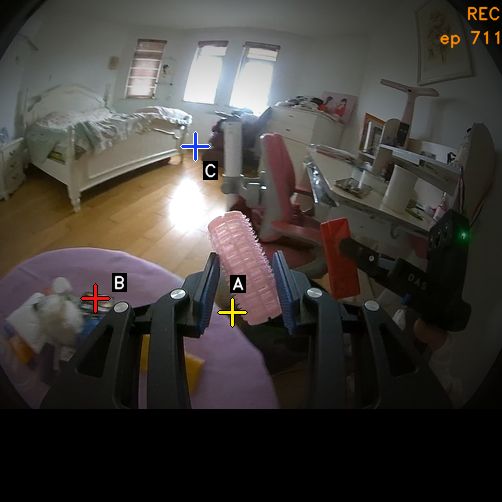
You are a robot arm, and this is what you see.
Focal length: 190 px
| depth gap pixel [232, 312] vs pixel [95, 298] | 64 centimetres |
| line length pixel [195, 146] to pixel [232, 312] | 348 centimetres |
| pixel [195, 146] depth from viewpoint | 370 centimetres |
